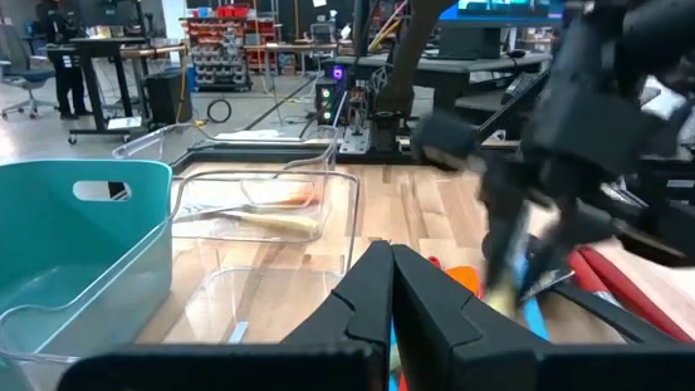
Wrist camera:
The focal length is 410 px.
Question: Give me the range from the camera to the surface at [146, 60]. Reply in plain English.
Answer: Looks like 348.1 cm.

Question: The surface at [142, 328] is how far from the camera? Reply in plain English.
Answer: I'd estimate 34.3 cm.

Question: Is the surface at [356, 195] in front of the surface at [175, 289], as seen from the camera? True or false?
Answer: False.

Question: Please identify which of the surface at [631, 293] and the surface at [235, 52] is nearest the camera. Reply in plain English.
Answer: the surface at [631, 293]

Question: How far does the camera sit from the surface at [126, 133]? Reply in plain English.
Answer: 327.4 cm.

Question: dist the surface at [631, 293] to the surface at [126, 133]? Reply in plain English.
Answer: ~360.0 cm

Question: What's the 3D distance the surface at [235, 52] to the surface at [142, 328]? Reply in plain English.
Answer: They're about 448.1 cm apart.

